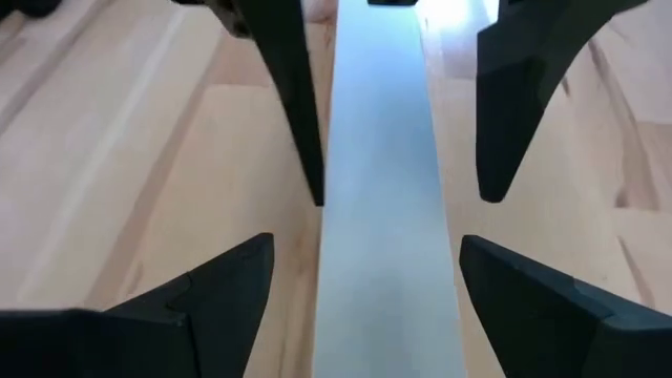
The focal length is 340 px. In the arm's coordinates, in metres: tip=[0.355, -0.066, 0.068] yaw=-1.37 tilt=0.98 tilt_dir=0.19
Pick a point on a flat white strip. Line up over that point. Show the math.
Flat white strip: pixel (378, 200)
Where the gripper would land: (364, 285)
Error right in the image: about 0.009 m
Error up in the image: about 0.037 m
Image right, in the arm's axes = (cos(yaw), sin(yaw)) = (cos(-1.37), sin(-1.37)) = (0.199, -0.980)
Image up, in the arm's axes = (-sin(yaw), cos(yaw)) = (0.980, 0.199)
Move = error right * image right + error up * image up = 0.009 * (0.199, -0.980) + 0.037 * (0.980, 0.199) = (0.038, -0.001) m
Goal = tip + move = (0.355, -0.066) + (0.038, -0.001) = (0.393, -0.067) m
Distance to move = sqrt(0.038^2 + (-0.001)^2) = 0.038 m
Lined up before the move (within 0.02 m)? 0.038 >= 0.02, so no
